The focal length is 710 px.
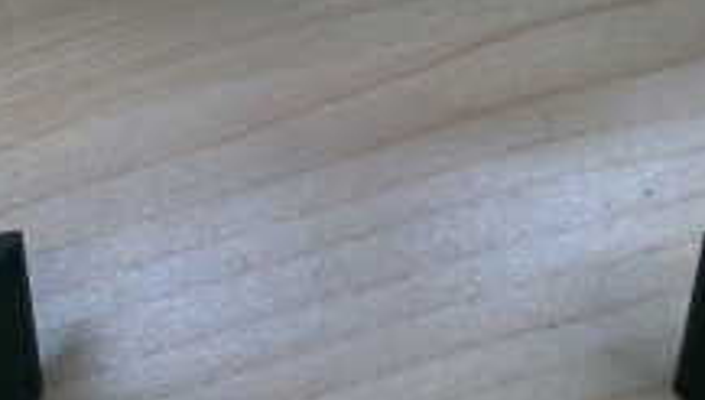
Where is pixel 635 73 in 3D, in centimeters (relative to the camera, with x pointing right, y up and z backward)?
(4.9, 2.2, -12.8)

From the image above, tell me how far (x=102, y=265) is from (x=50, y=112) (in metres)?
0.031

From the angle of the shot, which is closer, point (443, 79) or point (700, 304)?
point (700, 304)

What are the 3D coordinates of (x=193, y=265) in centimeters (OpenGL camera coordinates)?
(-2.4, -1.0, -10.4)

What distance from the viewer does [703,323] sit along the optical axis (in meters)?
0.085

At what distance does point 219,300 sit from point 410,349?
29 mm

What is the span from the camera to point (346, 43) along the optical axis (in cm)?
12.7

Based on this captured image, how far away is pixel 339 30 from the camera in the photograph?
129 millimetres

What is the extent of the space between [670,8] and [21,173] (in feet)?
0.391

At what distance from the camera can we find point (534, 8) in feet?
0.441

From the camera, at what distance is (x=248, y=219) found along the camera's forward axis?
109 millimetres

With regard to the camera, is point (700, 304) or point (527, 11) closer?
point (700, 304)

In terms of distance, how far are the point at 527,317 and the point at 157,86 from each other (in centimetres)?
7.1

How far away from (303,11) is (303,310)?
58 mm

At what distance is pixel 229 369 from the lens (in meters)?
0.097

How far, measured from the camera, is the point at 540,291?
0.351 ft

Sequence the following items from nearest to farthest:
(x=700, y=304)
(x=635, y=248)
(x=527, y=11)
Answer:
(x=700, y=304)
(x=635, y=248)
(x=527, y=11)

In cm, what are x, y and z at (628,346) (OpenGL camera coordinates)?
(3.9, -2.1, -10.4)

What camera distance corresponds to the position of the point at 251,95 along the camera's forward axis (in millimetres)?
120

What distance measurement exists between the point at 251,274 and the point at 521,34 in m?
0.066

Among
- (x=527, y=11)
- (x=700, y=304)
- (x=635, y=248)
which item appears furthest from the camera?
(x=527, y=11)

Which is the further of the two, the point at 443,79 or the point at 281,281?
the point at 443,79

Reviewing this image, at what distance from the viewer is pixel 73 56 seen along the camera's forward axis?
122mm
